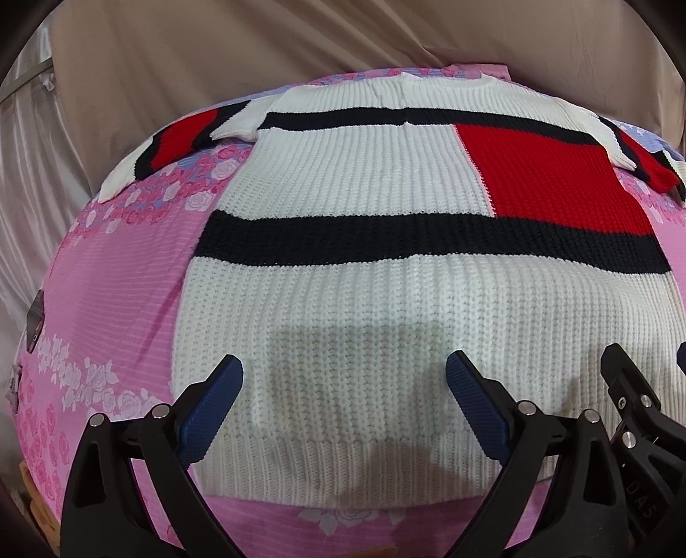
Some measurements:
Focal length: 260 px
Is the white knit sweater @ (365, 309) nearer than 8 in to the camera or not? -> yes
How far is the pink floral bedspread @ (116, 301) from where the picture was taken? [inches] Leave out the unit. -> 7.0
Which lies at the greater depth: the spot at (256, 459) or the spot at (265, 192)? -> spot at (265, 192)
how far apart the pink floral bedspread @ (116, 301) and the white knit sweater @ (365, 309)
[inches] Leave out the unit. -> 8.9
